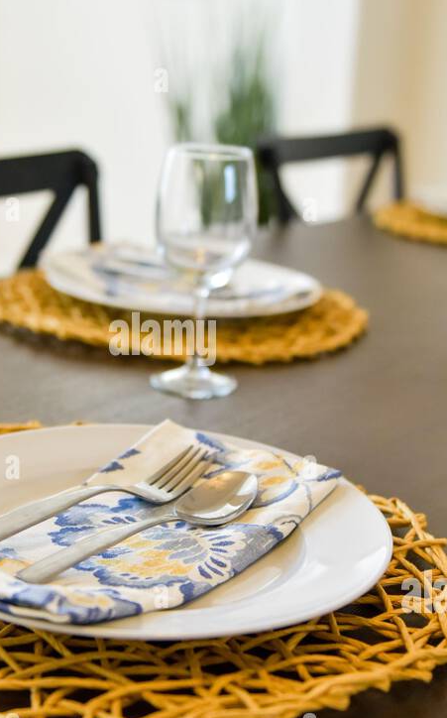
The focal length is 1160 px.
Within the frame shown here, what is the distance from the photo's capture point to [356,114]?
3.73 m

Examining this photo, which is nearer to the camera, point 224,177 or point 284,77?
point 224,177

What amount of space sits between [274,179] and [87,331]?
3.26 ft

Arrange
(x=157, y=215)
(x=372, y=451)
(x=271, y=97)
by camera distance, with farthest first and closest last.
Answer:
1. (x=271, y=97)
2. (x=157, y=215)
3. (x=372, y=451)

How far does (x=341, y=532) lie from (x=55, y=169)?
3.87 feet

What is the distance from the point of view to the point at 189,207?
3.36 ft

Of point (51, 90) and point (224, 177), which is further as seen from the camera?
point (51, 90)

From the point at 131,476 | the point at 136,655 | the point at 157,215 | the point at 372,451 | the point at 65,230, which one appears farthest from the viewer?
the point at 65,230

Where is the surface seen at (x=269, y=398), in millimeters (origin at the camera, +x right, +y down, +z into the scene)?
(39, 34, 996)

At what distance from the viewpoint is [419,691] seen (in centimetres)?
57

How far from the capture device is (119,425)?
31.0 inches

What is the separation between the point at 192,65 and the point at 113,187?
571mm

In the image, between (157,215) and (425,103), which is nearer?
(157,215)

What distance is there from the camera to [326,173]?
12.6 feet

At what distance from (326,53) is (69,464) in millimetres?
3201

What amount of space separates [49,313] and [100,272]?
13 centimetres

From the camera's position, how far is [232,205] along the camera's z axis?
1.02 metres

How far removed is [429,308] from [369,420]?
0.43m

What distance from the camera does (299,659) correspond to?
56 cm

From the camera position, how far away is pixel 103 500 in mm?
690

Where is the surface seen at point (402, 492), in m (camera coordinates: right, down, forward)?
(0.13, 0.09, 0.82)

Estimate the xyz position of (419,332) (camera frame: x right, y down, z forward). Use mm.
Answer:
(210, -28, 1261)

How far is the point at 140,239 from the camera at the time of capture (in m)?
4.38
